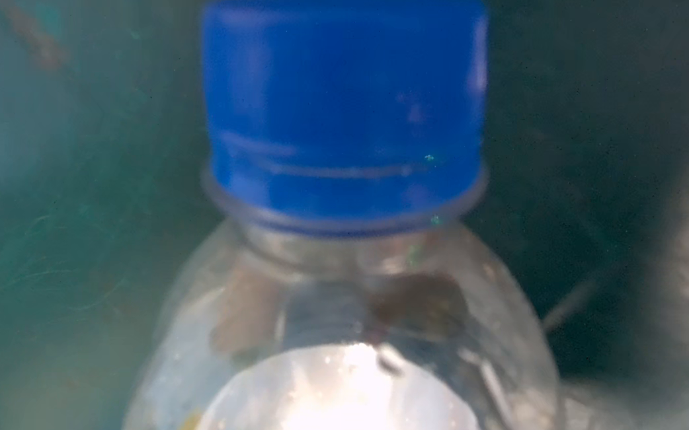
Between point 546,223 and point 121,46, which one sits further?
point 121,46

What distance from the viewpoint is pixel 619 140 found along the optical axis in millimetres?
75

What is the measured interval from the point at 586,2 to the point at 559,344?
0.06 meters

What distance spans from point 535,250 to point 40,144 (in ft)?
0.47

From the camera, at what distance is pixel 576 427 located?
10.0 cm

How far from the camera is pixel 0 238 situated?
0.543ft

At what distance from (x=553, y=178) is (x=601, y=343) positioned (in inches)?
1.29

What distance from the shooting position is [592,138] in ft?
0.25

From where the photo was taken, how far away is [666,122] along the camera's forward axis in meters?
0.07

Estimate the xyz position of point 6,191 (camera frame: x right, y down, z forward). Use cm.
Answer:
(-12.1, -0.8, 15.2)

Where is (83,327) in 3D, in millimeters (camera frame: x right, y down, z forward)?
(-98, 39, 165)

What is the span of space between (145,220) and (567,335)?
0.365 ft

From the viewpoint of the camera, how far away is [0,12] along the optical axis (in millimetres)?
120

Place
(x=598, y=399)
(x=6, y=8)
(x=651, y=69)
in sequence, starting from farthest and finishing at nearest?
(x=6, y=8)
(x=598, y=399)
(x=651, y=69)

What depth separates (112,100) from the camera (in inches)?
4.56

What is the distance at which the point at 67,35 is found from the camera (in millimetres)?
113

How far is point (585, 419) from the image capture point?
9.8cm

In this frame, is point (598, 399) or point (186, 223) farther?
point (186, 223)

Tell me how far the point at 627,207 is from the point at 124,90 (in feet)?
0.38

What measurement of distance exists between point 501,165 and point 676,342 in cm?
4.3

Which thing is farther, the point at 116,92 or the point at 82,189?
the point at 82,189

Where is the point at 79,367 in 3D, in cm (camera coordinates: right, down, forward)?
(-10.7, 5.7, 17.8)

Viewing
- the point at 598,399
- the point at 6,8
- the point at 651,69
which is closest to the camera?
the point at 651,69
